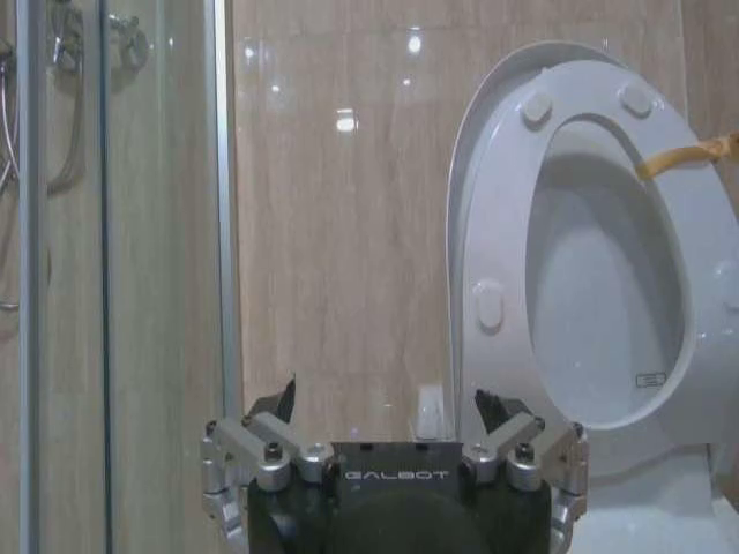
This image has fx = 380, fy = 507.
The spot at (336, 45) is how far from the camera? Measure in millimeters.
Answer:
Looking through the camera, the spot at (336, 45) is about 808 mm away.
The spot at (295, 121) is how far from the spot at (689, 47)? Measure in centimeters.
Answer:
The estimated distance from the spot at (295, 121) to the spot at (689, 47) is 84.7 cm.
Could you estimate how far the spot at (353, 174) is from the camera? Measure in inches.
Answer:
The range from the camera to the spot at (353, 174) is 30.7 in.
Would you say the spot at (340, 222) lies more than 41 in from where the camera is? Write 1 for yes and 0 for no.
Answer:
0
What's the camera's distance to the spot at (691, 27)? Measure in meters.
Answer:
The depth of the spot at (691, 27) is 0.791 m.
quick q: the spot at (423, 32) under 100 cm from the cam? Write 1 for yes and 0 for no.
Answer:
1
